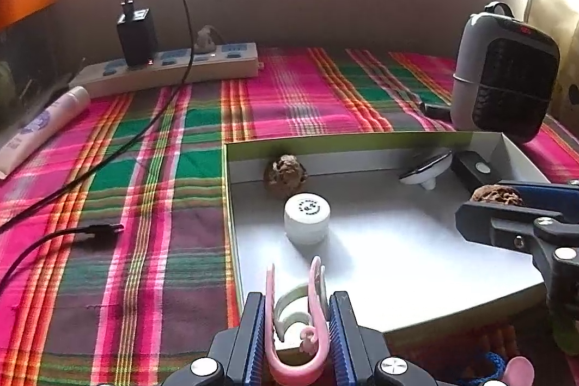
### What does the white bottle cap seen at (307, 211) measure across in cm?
2.5

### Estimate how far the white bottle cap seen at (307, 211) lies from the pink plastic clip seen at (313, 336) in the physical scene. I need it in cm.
9.5

